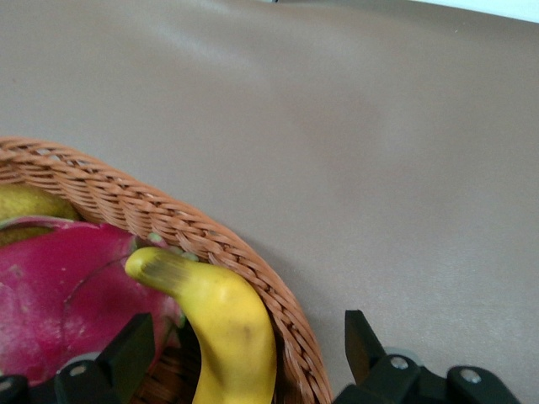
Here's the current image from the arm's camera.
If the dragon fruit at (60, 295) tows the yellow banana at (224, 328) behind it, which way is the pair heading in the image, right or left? Left.
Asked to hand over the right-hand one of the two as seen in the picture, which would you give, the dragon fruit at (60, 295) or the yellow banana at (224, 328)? The yellow banana.
